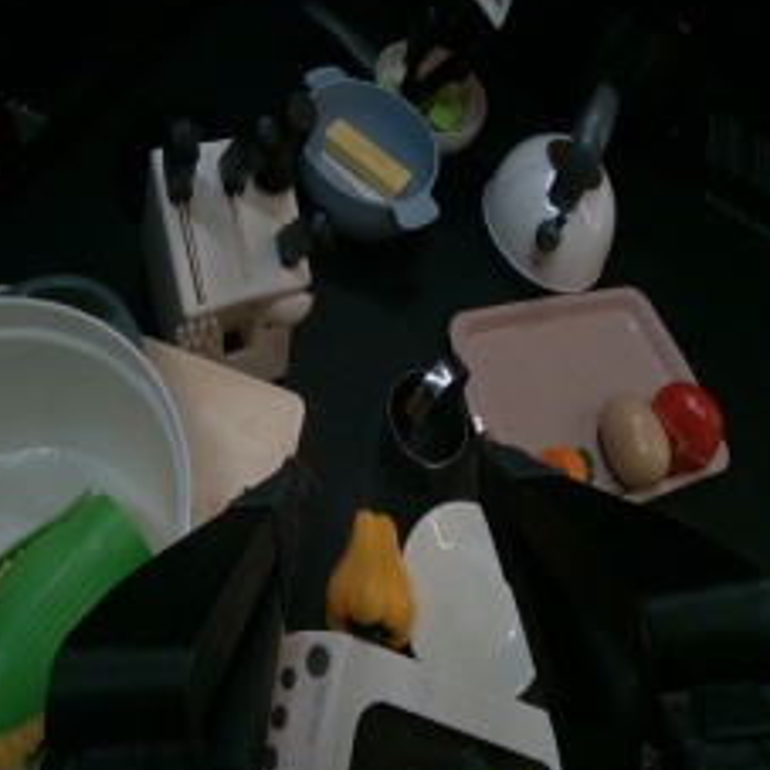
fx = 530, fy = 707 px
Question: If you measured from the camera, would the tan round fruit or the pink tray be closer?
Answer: Looks like the tan round fruit.

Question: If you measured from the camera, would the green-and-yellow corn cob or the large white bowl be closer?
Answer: Looks like the green-and-yellow corn cob.

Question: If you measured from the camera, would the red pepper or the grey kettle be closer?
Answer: Looks like the red pepper.

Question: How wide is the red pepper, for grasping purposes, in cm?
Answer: 3.5 centimetres, roughly.

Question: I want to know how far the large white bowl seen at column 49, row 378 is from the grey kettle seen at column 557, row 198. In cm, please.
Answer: Estimated: 38.2 centimetres.

